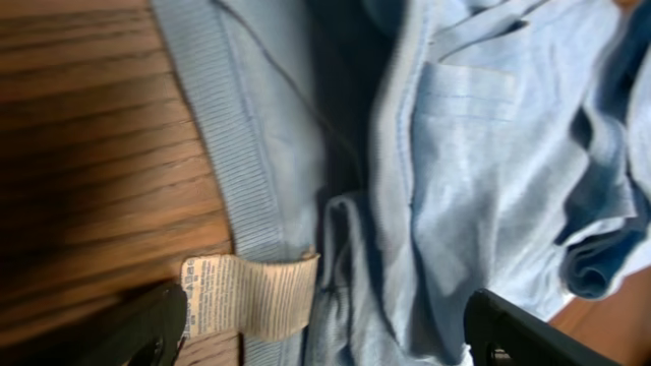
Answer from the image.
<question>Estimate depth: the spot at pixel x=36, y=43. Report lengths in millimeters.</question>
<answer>69 millimeters</answer>
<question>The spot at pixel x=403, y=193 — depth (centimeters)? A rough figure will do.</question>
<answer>10 centimeters</answer>
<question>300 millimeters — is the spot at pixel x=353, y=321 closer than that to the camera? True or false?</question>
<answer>true</answer>
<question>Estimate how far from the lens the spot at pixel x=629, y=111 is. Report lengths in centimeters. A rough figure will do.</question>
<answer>17 centimeters</answer>
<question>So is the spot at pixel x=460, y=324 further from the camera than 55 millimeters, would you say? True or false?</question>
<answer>true</answer>
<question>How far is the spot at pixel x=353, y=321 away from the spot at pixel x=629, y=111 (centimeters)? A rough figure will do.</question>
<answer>18 centimeters</answer>
